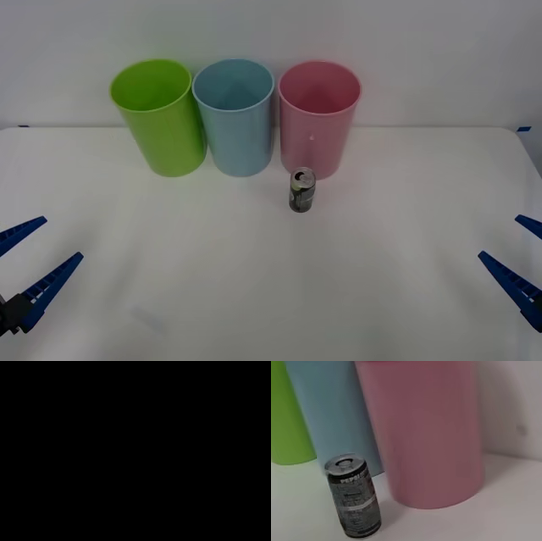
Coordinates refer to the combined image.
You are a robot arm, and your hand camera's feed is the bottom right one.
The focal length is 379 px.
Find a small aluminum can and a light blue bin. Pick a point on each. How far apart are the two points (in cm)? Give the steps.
Small aluminum can: pixel (353, 496), depth ≈ 46.6 cm
Light blue bin: pixel (333, 399), depth ≈ 57.0 cm
Gap across the image ≈ 13.6 cm
Depth gap = 57.0 - 46.6 = 10.4 cm
Total distance = √(gap across the image² + depth gap²) = √(13.6² + 10.4²) = 17.1 cm
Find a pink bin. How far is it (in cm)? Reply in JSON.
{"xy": [425, 413], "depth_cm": 46.2}
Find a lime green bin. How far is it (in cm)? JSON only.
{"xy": [272, 396], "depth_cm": 67.4}
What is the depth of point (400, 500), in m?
0.55
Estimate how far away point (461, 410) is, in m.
0.48
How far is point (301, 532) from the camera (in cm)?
53.1
